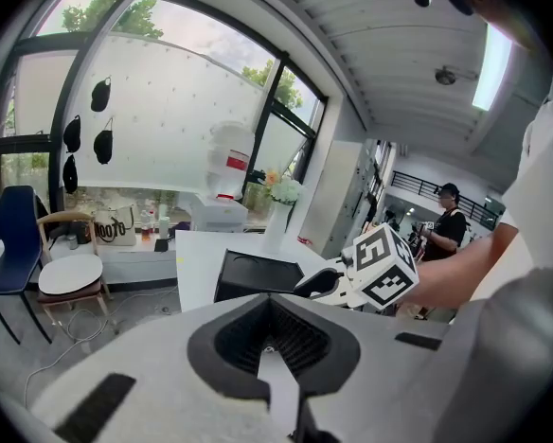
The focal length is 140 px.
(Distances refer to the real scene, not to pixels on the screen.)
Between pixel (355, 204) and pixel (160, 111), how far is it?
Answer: About 245.9 centimeters.
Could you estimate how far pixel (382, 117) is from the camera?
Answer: About 203.6 centimeters.
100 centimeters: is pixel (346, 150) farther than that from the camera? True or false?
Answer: True.
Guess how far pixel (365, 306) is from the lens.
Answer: About 17.5 centimeters.
